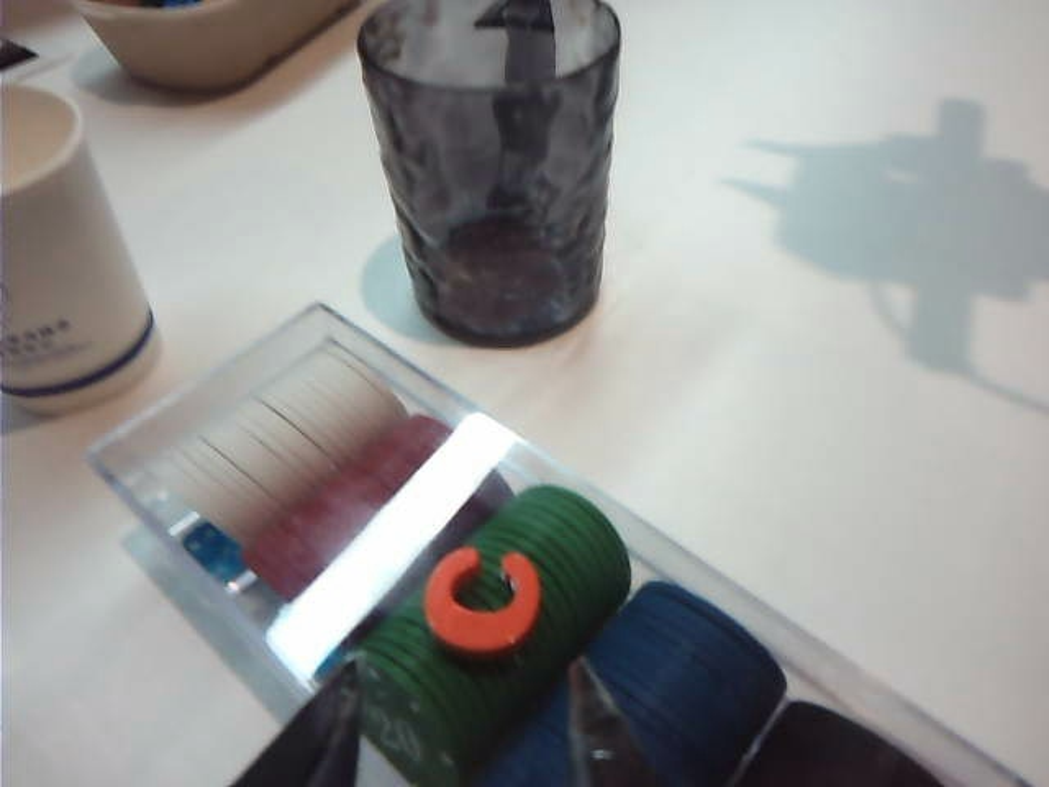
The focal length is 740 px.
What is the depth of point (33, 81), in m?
0.406
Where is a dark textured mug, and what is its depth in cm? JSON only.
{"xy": [497, 159], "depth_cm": 20.8}
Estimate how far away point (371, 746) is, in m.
0.159
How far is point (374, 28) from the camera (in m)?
0.223
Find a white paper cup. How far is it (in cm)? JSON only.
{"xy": [77, 336], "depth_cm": 22.8}
